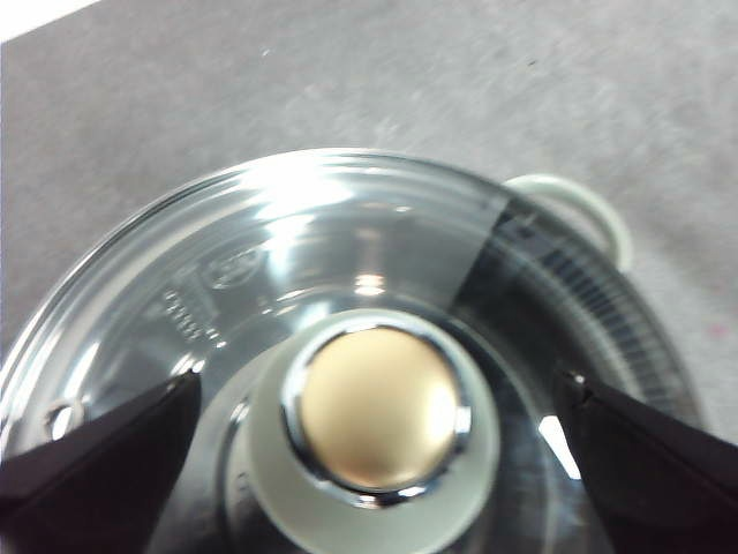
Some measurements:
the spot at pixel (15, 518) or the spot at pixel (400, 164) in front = the spot at pixel (15, 518)
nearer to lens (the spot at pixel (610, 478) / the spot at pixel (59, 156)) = the spot at pixel (610, 478)
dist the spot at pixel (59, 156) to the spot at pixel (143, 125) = 0.063 meters
